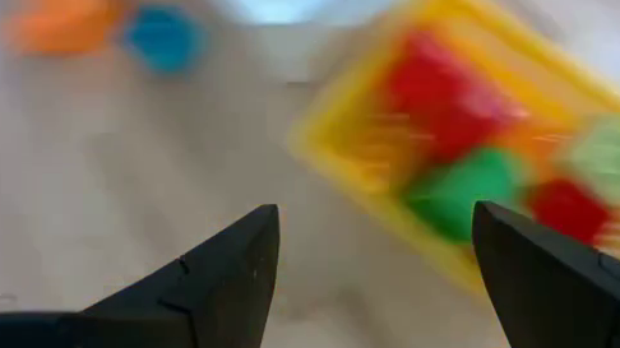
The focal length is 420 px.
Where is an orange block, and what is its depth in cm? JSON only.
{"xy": [69, 18], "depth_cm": 23.1}
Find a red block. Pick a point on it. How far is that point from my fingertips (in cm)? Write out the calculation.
Where the fingertips would meet: at (386, 227), depth ≈ 10.9 cm
Red block: at (568, 209), depth ≈ 18.7 cm
Ahead = object depth − fingertip depth = 18.7 − 10.9 = 7.8 cm
Right of the fingertips ≈ 9.0 cm
Down from the fingertips ≈ 0.6 cm
Distance = √(ahead² + right² + down²) = √(7.8² + 9.0² + 0.6²) = 11.9 cm
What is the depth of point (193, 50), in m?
0.25
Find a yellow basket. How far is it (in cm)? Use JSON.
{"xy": [554, 87], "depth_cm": 21.2}
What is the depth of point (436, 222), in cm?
19.0
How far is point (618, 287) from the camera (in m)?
0.06
